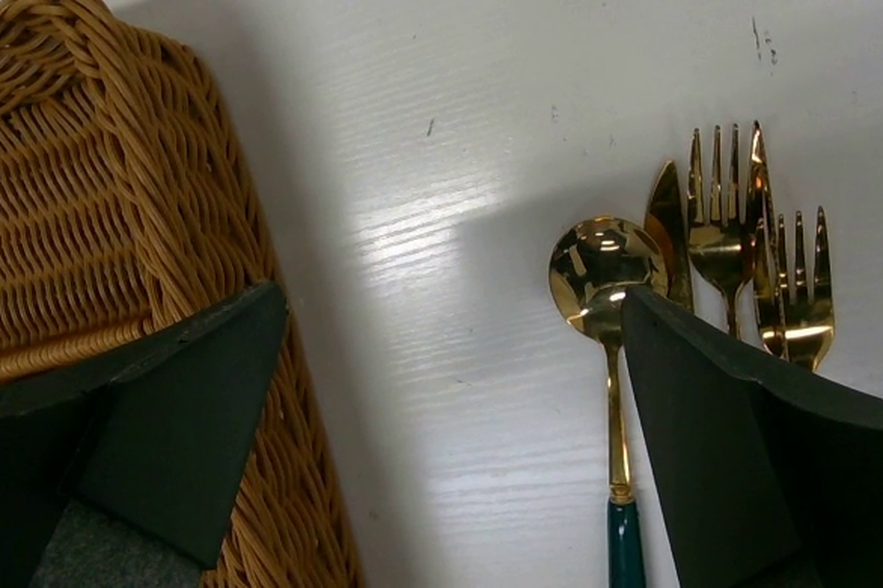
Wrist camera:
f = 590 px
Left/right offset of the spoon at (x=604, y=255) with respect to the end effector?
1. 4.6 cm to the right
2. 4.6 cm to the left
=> 1
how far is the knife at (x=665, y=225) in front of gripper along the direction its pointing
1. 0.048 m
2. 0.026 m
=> 1
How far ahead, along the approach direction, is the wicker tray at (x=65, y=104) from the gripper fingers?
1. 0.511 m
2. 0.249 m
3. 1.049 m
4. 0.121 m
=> 4
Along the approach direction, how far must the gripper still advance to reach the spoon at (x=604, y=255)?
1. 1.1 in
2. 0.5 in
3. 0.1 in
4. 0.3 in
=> 1
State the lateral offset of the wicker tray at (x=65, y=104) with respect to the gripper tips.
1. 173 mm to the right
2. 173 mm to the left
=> 2
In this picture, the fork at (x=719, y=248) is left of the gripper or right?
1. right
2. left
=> 1
